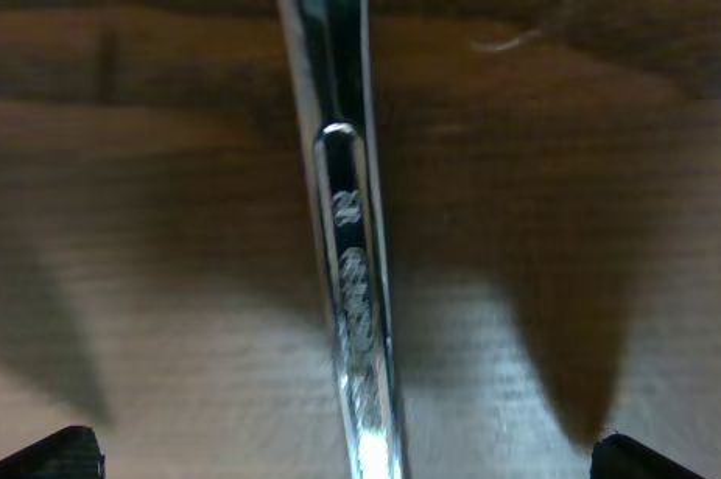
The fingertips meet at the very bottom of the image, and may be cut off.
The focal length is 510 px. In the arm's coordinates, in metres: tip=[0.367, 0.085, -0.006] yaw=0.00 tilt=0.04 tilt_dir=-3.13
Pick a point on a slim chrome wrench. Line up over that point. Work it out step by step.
Slim chrome wrench: pixel (324, 24)
Where the gripper would land: (343, 433)
Offset right in the picture: about -0.003 m
Offset up in the picture: about 0.074 m
Picture right, in the arm's axes = (cos(yaw), sin(yaw)) = (cos(0.00), sin(0.00)) = (1.000, 0.000)
Picture up, in the arm's axes = (-sin(yaw), cos(yaw)) = (0.000, 1.000)
Move = offset right * picture right + offset up * picture up = -0.003 * (1.000, 0.000) + 0.074 * (0.000, 1.000) = (-0.003, 0.074) m
Target = tip + move = (0.367, 0.085) + (-0.003, 0.074) = (0.364, 0.159) m
Distance to move = sqrt((-0.003)^2 + 0.074^2) = 0.074 m
Lined up before moving (within 0.02 m)? 0.074 >= 0.02, so no
